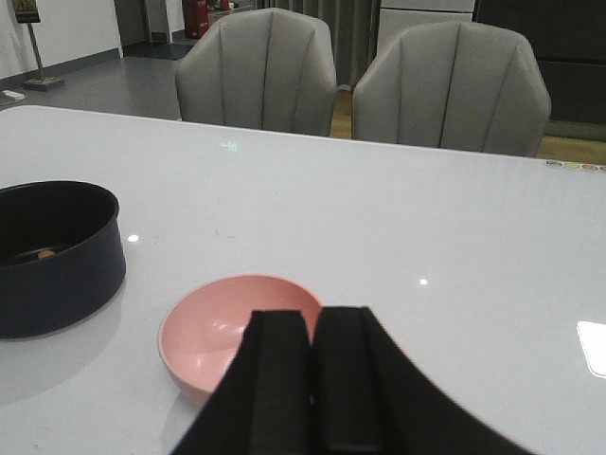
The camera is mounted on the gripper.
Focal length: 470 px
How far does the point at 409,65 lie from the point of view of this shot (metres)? The camera is 1.24 metres from the point at 409,65.
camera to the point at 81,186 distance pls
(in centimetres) The point at 81,186 sits about 53 centimetres away.
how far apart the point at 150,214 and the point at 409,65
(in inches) Just about 34 inches.
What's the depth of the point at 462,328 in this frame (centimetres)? It's 46 centimetres away.
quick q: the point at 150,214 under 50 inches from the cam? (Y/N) Y
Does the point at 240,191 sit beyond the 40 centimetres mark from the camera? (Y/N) Y
